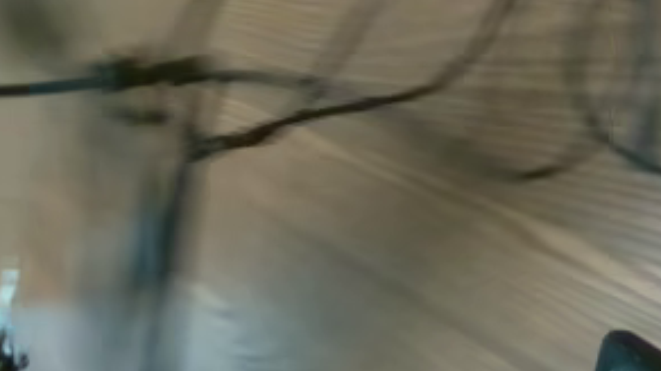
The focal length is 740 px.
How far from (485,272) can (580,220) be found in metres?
0.07

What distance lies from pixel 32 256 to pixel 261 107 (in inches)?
18.57

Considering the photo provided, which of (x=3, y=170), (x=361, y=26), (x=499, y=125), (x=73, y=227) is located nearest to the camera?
(x=499, y=125)

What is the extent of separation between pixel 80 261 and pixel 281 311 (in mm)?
355

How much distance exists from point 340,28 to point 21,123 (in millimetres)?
559

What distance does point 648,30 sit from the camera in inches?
14.98

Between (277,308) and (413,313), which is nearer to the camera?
(413,313)

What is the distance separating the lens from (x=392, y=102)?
1.667ft

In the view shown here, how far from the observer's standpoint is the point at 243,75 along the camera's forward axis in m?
0.64

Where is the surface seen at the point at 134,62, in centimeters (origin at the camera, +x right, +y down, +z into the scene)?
(-21.5, -13.5, 79.0)

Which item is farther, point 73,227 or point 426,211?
point 73,227

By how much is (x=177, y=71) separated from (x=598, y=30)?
44.2 cm

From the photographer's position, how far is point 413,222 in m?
0.49

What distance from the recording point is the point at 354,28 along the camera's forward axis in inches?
21.39

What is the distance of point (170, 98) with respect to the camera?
2.379 ft

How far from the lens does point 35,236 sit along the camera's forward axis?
932 millimetres

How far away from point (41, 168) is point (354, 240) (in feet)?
1.90

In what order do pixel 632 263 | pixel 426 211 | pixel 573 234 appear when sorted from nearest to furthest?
pixel 632 263, pixel 573 234, pixel 426 211

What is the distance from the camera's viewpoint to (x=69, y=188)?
87.5 centimetres

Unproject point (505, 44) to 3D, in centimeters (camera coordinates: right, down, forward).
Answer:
(10.7, -8.7, 44.4)

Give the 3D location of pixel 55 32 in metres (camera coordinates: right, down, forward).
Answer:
(-0.356, -0.197, 0.924)

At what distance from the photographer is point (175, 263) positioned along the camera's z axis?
0.69 metres

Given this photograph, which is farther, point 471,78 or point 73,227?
point 73,227
